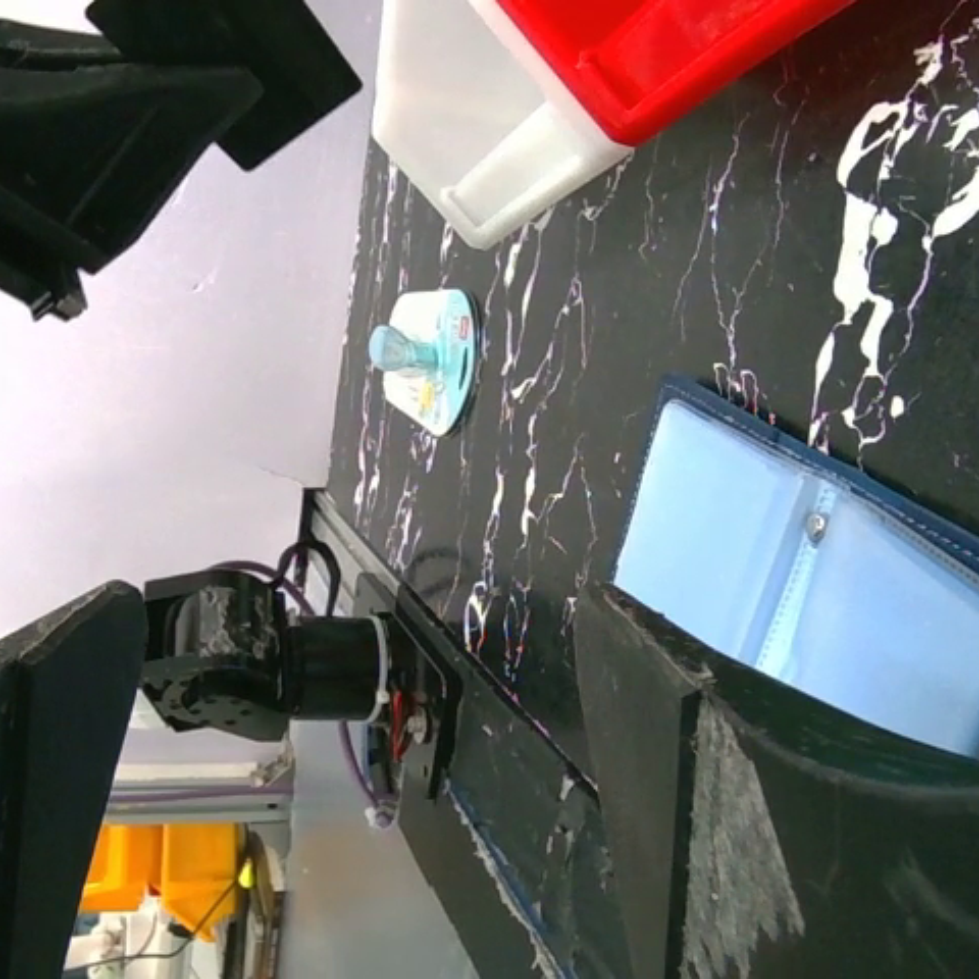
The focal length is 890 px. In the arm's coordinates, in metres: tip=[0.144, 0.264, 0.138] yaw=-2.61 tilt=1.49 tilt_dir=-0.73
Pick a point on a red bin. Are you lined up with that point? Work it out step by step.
Red bin: pixel (641, 56)
Spot straight below the gripper: (887, 636)
Gap right in the image ≈ -0.009 m
Gap up in the image ≈ 0.160 m
Image right, in the arm's axes = (cos(yaw), sin(yaw)) = (cos(-2.61), sin(-2.61)) = (-0.862, -0.507)
Image up, in the arm's axes = (-sin(yaw), cos(yaw)) = (0.507, -0.862)
Move = gap right × image right + gap up × image up = -0.009 × (-0.862, -0.507) + 0.160 × (0.507, -0.862) = (0.089, -0.133) m
Goal = tip + move = (0.144, 0.264) + (0.089, -0.133) = (0.233, 0.131) m
Length of the move = √(0.089² + (-0.133)²) = 0.160 m
Lined up (within 0.02 m)? 0.160 ≥ 0.02, so no
